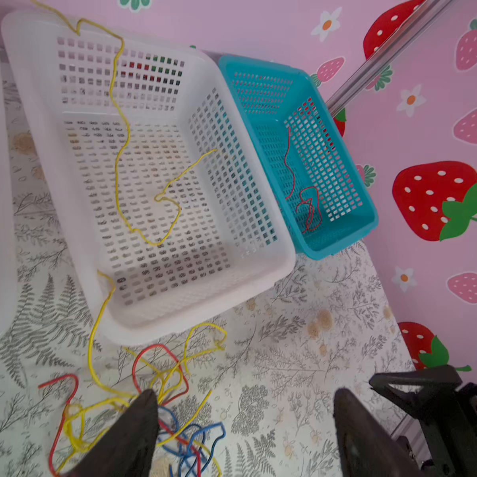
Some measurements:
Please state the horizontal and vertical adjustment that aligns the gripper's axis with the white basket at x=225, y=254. 3.2 cm to the left / 11.6 cm down
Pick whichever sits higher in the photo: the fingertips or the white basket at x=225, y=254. The white basket at x=225, y=254
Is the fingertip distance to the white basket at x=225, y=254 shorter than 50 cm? Yes
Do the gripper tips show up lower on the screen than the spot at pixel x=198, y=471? No
